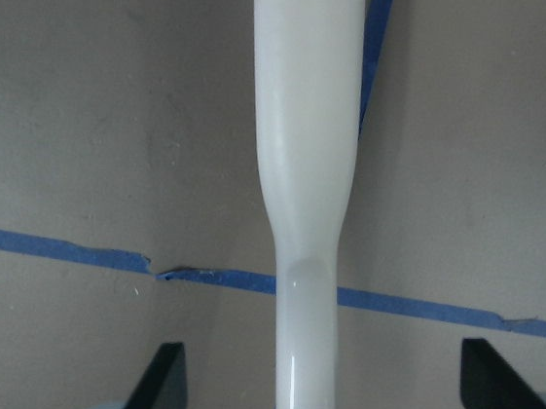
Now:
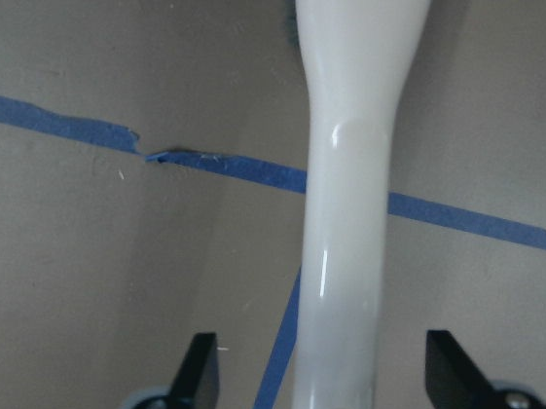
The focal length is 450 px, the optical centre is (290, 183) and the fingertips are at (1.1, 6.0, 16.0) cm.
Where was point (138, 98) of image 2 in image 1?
[149, 231]
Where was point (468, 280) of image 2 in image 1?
[433, 360]
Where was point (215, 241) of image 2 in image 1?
[214, 340]
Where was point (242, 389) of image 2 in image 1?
out of view
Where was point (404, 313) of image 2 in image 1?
[381, 391]
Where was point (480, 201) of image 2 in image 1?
[433, 292]
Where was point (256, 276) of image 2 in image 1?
[250, 367]
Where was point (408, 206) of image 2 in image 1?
[373, 301]
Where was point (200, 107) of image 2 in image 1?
[198, 234]
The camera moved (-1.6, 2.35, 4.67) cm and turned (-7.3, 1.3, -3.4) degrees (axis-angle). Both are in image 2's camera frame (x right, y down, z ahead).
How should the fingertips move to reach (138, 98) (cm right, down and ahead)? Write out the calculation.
Same point in image 1: (149, 231)
Lens distortion: small
Without the rotation = (149, 231) rotated by (7.3, -1.3, 3.4) degrees = (137, 165)
Disparity in y = 165 - 98 = 67 px
Pixels from centre = 165 - 183 = -18 px
Depth = (focal length * move down - pixels from centre * move ahead) / disparity = (450 * 2.35 - (-18) * 4.67) / 67 = (1057.5 - (-84.06)) / 67 = 1141.56 / 67 = 17.0 cm
Right of the camera = (x - centre x) * depth / focal length = (138 - 290) * 17.0 / 450 = -5.7 cm
Down from the camera = (y - centre y) * depth / focal length = (98 - 183) * 17.0 / 450 = -3.2 cm
Offset = (right, down, depth) - fingertips = (-5.7, -3.2, 17.0) - (1.1, 6.0, 16.0) = (-6.8, -9.2, 1.0) cm
Between the fingers? no
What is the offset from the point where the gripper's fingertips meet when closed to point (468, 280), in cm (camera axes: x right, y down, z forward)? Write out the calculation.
Same point in image 1: (433, 360)
Lens distortion: small
Without the rotation = (433, 360) rotated by (7.3, -1.3, 3.4) degrees = (408, 303)
Disparity in x = 408 - 468 = -60 px
Pixels from centre = 408 - 290 = 118 px
Depth = (focal length * move right - pixels from centre * move ahead) / disparity = (450 * (-1.6) - 118 * 4.67) / (-60) = (-720 - 551.06) / (-60) = -1271.06 / (-60) = 21.2 cm
Right of the camera = (x - centre x) * depth / focal length = (468 - 290) * 21.2 / 450 = 8.4 cm
Down from the camera = (y - centre y) * depth / focal length = (280 - 183) * 21.2 / 450 = 4.6 cm
Offset = (right, down, depth) - fingertips = (8.4, 4.6, 21.2) - (1.1, 6.0, 16.0) = (7.3, -1.4, 5.2) cm
Between the fingers? no
